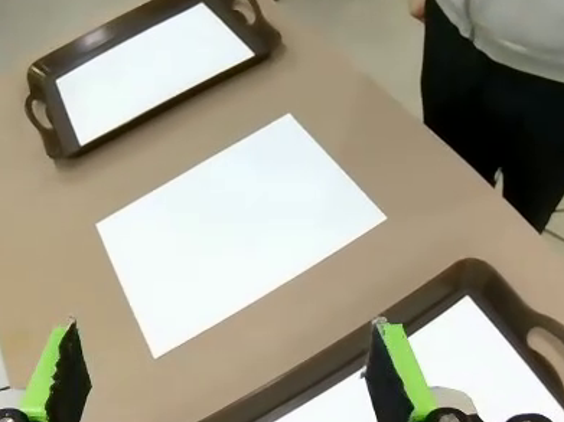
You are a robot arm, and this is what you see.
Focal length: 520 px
The camera is separated from pixel (x=188, y=349) by 53.0 centimeters.
The camera's distance to pixel (x=149, y=196) comes out to 65.5 centimeters.
From the viewpoint of this photo, pixel (x=505, y=418) is 43.2 centimeters away.
Going straight from pixel (x=237, y=189) to pixel (x=137, y=298) covers 18.0 centimeters.
In camera coordinates, pixel (x=421, y=222) has a depth of 56.9 centimeters.
Relative to the camera, pixel (x=149, y=307) sits at a depth of 56.6 centimeters.
The distance from the camera to pixel (x=137, y=298) is 57.4 centimeters.
Taking depth into account, pixel (x=188, y=349) and pixel (x=149, y=196) are 22.0 centimeters apart.
